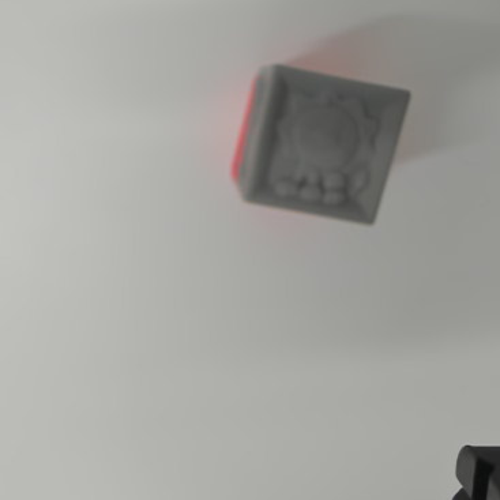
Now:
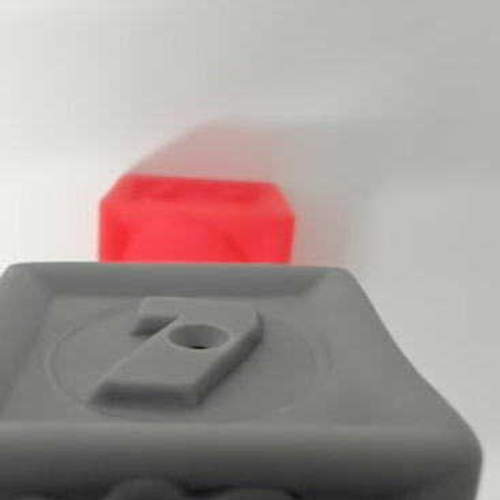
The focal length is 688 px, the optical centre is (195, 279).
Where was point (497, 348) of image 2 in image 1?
[472, 233]
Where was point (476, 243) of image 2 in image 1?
[470, 159]
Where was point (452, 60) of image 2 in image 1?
[475, 37]
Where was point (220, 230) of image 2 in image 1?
hidden
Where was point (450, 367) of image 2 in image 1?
[440, 241]
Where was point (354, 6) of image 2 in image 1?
out of view
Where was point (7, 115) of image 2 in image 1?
[193, 23]
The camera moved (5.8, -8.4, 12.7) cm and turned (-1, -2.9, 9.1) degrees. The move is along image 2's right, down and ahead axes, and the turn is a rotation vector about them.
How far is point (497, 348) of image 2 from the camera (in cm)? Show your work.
Same point in image 1: (472, 233)
Lens distortion: small
Without the rotation = (472, 233) rotated by (1, 2.9, -9.1) degrees = (502, 173)
Shift in y = 173 - 348 = -175 px
Pixels from centre = 173 - 279 = -106 px
Depth = (focal length * move down - pixels from centre * move ahead) / shift = (688 * (-8.4) - (-106) * 12.7) / (-175) = (-5779.2 - (-1346.2)) / (-175) = -4433 / (-175) = 25.3 cm
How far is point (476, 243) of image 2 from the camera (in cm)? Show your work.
Same point in image 1: (470, 159)
Lens distortion: small
Without the rotation = (470, 159) rotated by (1, 2.9, -9.1) degrees = (488, 98)
Shift in y = 98 - 243 = -145 px
Pixels from centre = 98 - 279 = -181 px
Depth = (focal length * move down - pixels from centre * move ahead) / shift = (688 * (-8.4) - (-181) * 12.7) / (-145) = (-5779.2 - (-2298.7)) / (-145) = -3480.5 / (-145) = 24.0 cm
